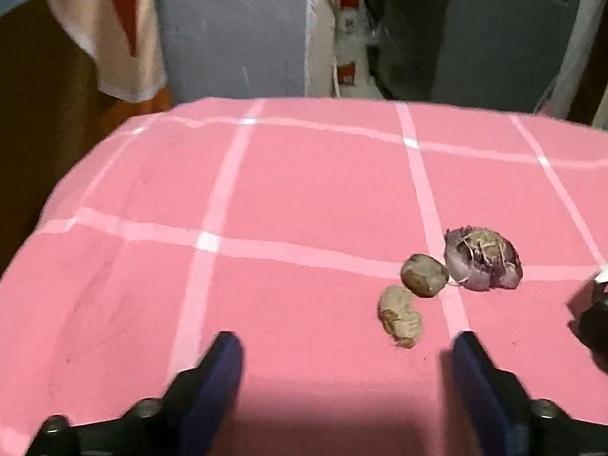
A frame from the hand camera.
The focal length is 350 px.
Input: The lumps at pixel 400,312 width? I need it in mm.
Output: Around 15 mm
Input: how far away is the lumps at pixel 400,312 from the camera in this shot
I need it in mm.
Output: Around 131 mm
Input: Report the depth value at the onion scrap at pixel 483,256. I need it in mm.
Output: Around 147 mm
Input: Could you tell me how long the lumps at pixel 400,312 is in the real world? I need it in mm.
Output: Around 26 mm
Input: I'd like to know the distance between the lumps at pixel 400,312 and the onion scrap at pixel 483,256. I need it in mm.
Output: Around 48 mm
